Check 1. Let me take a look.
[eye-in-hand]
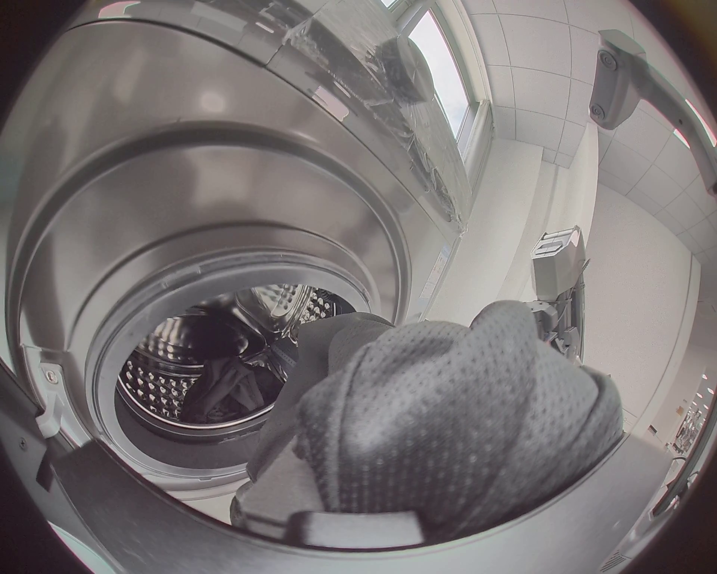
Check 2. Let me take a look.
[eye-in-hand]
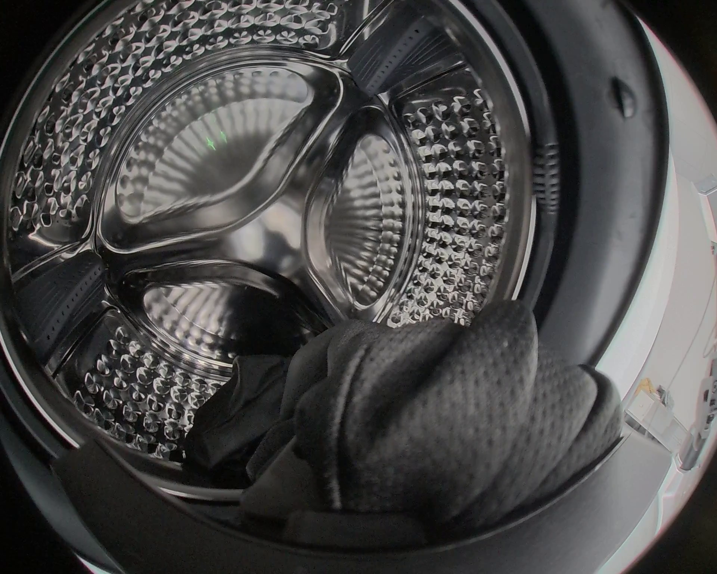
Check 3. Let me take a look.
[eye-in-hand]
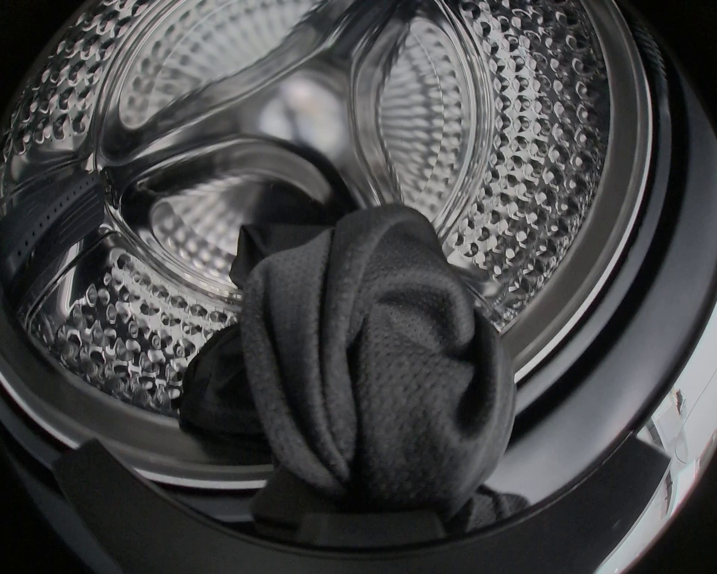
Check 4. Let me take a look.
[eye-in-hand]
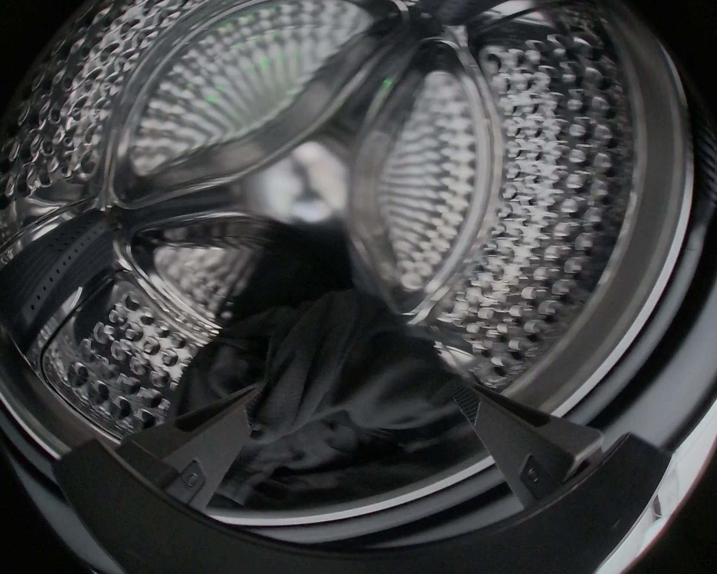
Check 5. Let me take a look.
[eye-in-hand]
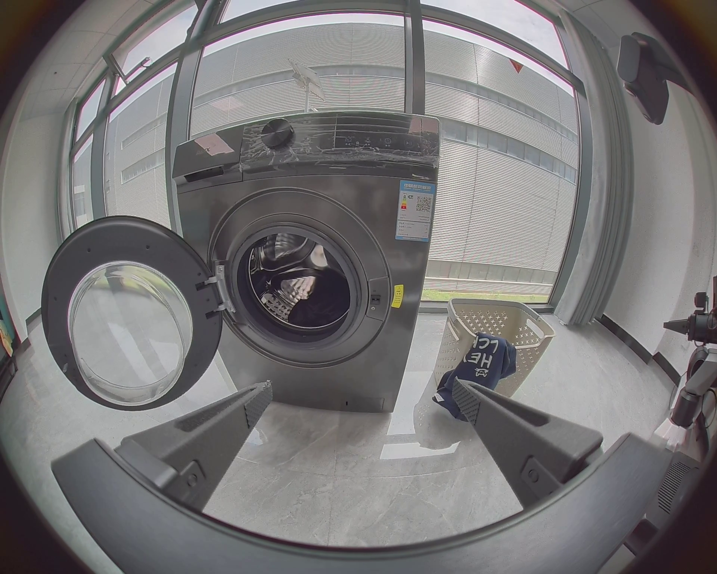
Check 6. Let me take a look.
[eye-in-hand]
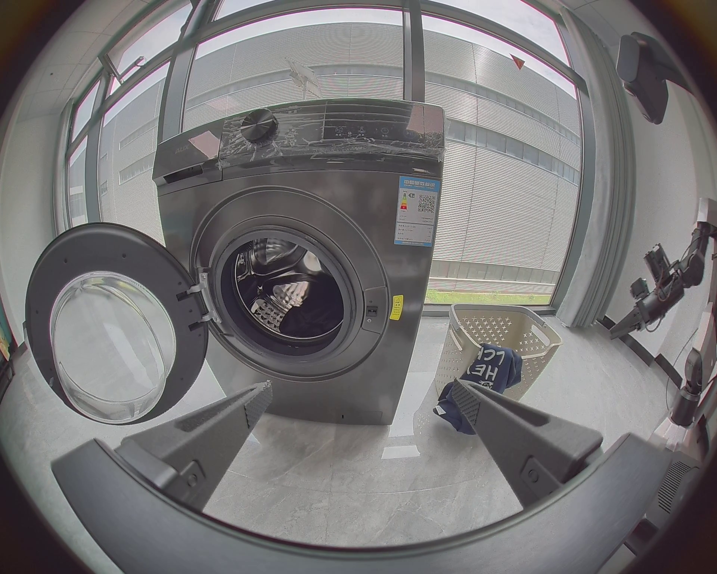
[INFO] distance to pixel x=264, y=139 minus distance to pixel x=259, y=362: -0.2 m
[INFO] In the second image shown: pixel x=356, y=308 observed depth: 0.3 m
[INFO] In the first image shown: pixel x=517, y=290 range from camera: 1.9 m
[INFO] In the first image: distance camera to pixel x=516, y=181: 1.7 m
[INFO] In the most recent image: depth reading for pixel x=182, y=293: 0.3 m
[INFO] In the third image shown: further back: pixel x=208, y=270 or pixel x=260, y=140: Pixel x=208, y=270
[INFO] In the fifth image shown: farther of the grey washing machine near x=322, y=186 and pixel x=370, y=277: Pixel x=370, y=277
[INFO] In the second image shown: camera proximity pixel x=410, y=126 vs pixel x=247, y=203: Pixel x=247, y=203
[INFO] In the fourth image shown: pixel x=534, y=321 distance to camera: 0.2 m
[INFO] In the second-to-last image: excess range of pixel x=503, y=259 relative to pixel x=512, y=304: 0.5 m
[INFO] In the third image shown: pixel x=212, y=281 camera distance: 0.2 m
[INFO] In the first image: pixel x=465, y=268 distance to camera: 2.2 m
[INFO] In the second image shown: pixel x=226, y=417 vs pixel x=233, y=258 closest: Pixel x=226, y=417
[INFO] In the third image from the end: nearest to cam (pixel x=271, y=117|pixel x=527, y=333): Pixel x=271, y=117
